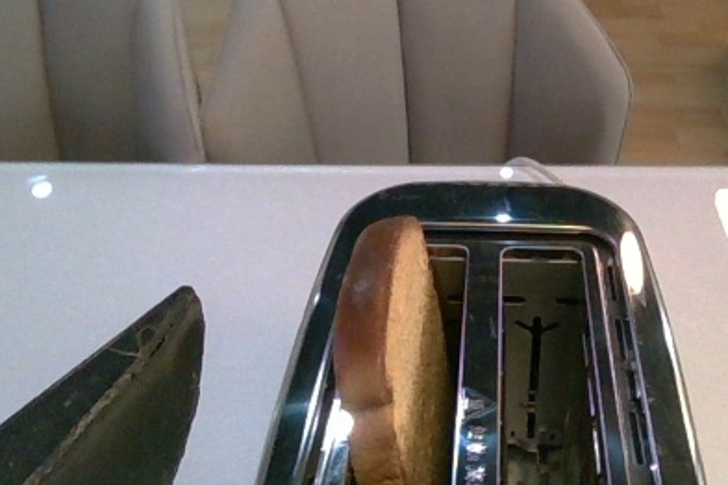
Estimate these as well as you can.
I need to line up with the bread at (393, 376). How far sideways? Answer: Left: 2.5 cm
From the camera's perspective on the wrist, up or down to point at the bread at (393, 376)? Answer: Down
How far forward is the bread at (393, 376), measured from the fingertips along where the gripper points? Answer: 9.9 cm
